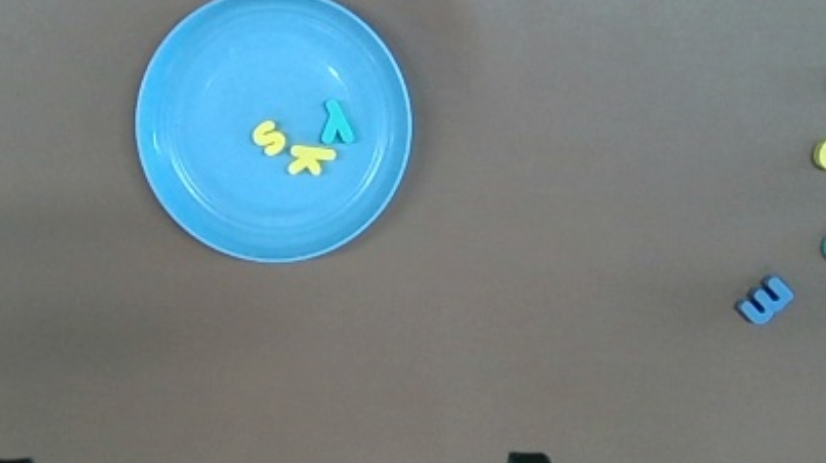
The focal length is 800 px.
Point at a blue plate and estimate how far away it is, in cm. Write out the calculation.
Location: (195, 173)
Edge pixels: (136, 125), (413, 125)
Size in the image = 413 − 136 = 277 px
Actual size ≈ 19.9 cm
Depth = focal length × actual size / size in the image = 800 × 19.9 / 277 = 57.5 cm
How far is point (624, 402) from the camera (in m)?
0.622
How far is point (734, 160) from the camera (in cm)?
59.3
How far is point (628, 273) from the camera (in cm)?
60.7
